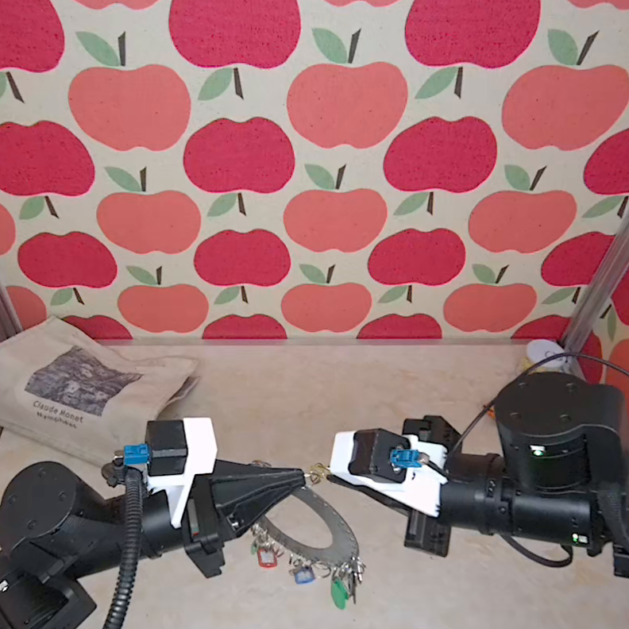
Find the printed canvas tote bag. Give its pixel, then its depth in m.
(40, 380), 1.065 m
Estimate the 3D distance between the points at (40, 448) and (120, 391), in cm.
18.2
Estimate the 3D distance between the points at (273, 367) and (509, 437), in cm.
87.1
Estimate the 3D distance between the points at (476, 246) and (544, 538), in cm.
84.3
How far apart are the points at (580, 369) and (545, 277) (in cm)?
23.2
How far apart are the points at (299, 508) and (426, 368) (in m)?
0.77
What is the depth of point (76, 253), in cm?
111.9
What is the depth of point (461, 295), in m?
1.19
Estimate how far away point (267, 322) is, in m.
1.25
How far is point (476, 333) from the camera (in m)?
1.27
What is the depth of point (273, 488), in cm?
47.4
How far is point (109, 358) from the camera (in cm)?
120.8
